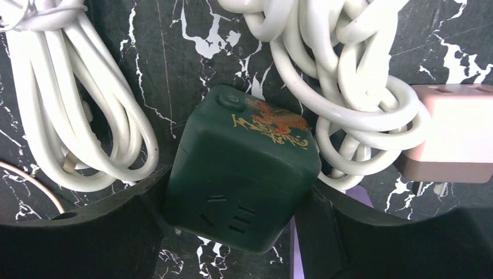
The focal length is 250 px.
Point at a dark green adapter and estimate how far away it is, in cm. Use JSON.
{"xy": [245, 171], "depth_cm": 10.0}
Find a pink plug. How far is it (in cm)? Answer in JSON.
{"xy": [452, 158], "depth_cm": 11.8}
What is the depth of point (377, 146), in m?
0.10
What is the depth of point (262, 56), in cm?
13.2
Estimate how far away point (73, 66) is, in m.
0.13
